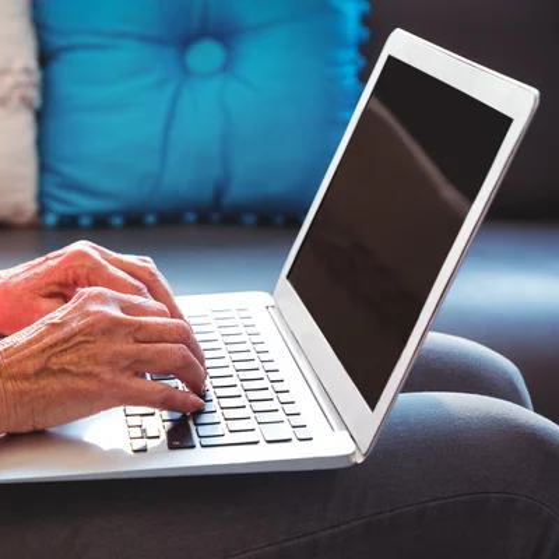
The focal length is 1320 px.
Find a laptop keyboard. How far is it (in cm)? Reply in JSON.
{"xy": [228, 394], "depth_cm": 77.9}
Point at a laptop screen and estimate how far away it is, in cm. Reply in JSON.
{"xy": [394, 217], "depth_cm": 77.9}
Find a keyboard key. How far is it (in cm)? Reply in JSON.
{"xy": [232, 439], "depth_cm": 72.9}
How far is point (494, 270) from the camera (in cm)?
111.9
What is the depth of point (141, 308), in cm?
76.9
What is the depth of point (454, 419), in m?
0.767
